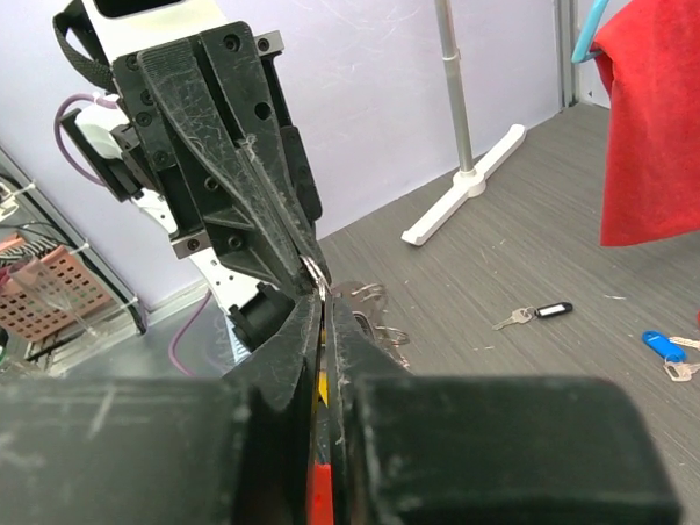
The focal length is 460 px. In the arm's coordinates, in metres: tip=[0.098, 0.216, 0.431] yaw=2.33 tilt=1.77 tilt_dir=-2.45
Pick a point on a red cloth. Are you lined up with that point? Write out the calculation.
Red cloth: pixel (651, 63)
Spot straight below the gripper: below the picture
Offset right in the picture ≈ 0.249 m
Offset up in the picture ≈ 0.279 m
Picture right, in the arm's axes = (cos(yaw), sin(yaw)) = (cos(2.33), sin(2.33)) = (-0.688, 0.725)
Picture up, in the arm's axes = (-sin(yaw), cos(yaw)) = (-0.725, -0.688)
Move = offset right · picture right + offset up · picture up = 0.249 · (-0.688, 0.725) + 0.279 · (-0.725, -0.688) = (-0.374, -0.011) m
New position = tip + move = (0.098, 0.216) + (-0.374, -0.011) = (-0.276, 0.205) m
Length of the move = √((-0.374)² + (-0.011)²) = 0.374 m
Lined up (within 0.02 m)? 0.374 ≥ 0.02, so no
